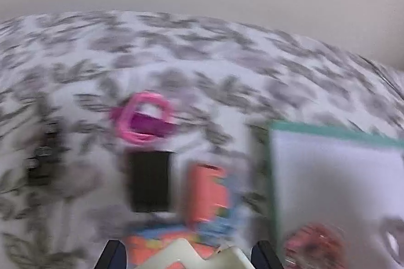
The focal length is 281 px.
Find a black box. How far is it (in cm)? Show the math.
Location: (150, 188)
Endpoints: (147, 212), (149, 150)
Apparent span = √((149 - 147)² + (212 - 150)²) = 62 px
True span ≈ 5.8 cm
Depth = focal length × true span / apparent span = 281 × 5.8 / 62 = 26.3 cm
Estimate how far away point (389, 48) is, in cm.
39.9
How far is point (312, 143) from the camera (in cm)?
30.6
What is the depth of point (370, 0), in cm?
33.7
